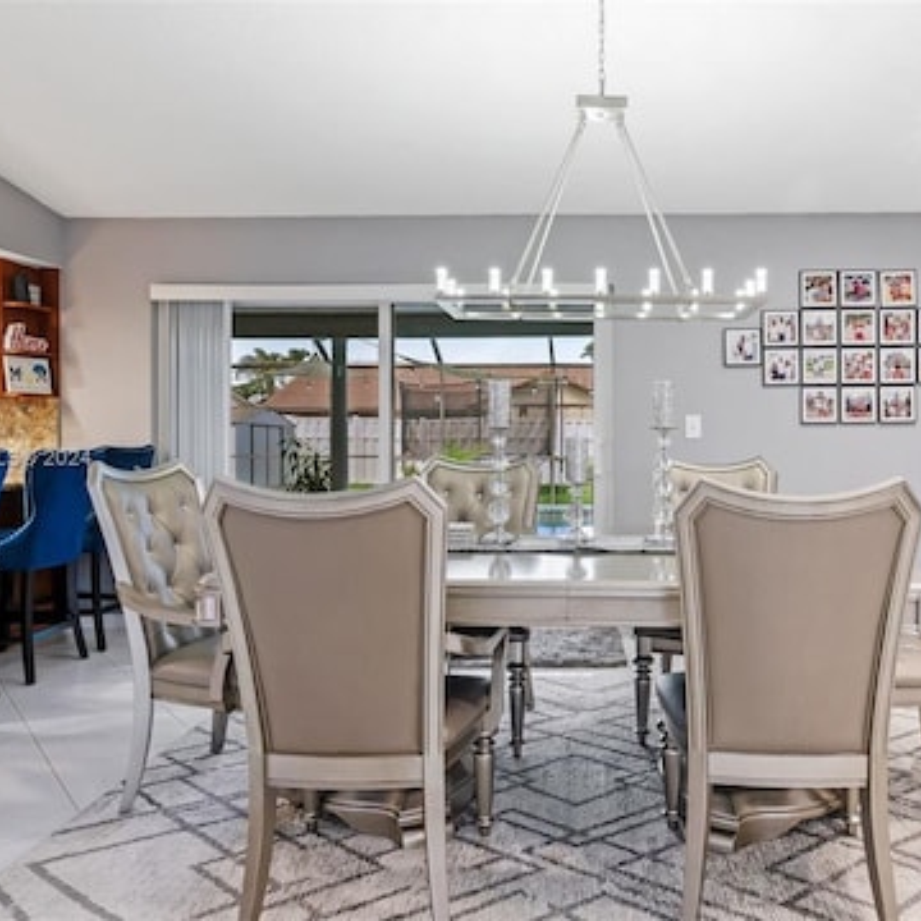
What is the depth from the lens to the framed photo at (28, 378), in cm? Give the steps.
Opposite edges: (3, 375), (53, 375)
Actual span across the view ≈ 29.3 cm
Span in the image = 53 - 3 = 50 px
Focal length ≈ 840 px
Distance from the camera = focal length * actual span / span in the image = 840 * 29.3 / 50 = 492.2 cm
